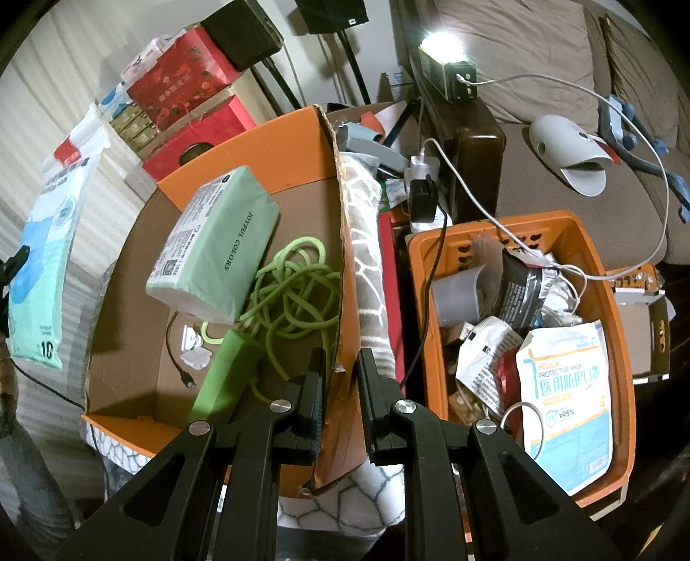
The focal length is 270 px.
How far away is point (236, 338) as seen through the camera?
0.186 meters

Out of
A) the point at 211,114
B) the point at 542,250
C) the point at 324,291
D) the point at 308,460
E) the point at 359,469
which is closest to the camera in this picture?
the point at 308,460

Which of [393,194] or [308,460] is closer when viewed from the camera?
[308,460]

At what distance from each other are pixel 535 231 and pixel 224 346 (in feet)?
1.192

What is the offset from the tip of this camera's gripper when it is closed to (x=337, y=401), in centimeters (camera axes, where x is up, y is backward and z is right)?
(-1.0, 2.8, -0.2)

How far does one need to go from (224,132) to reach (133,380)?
1.944 ft

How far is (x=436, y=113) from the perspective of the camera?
349 mm

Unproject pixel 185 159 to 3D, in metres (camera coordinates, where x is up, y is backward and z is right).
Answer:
(0.347, -0.574, -0.418)

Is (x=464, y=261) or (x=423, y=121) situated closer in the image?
(x=464, y=261)

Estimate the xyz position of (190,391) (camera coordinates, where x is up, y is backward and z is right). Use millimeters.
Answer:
(-104, -221, -148)

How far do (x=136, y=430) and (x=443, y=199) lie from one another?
0.528 m

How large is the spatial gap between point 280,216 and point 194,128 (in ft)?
1.583

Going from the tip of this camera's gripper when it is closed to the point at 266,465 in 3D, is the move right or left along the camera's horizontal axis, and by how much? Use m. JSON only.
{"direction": "left", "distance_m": 0.020}

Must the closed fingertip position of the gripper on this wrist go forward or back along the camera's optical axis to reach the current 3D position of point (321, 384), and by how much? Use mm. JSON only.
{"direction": "back", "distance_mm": 33}

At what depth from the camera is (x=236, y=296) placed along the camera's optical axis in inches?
8.40

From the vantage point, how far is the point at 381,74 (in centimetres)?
76.8

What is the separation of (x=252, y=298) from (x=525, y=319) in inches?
10.44

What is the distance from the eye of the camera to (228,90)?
1.675ft

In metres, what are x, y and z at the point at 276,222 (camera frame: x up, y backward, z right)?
(0.072, -0.287, -0.070)

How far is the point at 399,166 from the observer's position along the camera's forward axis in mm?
520

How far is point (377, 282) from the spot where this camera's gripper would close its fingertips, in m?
0.113

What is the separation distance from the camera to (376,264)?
0.240 m

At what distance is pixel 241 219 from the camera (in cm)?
21.6

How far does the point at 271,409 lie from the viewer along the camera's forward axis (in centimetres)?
7.9

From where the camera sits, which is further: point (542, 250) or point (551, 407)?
point (542, 250)

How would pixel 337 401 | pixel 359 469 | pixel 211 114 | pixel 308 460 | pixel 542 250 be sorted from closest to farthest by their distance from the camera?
pixel 308 460 < pixel 337 401 < pixel 359 469 < pixel 542 250 < pixel 211 114

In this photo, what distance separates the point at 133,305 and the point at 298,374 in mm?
209
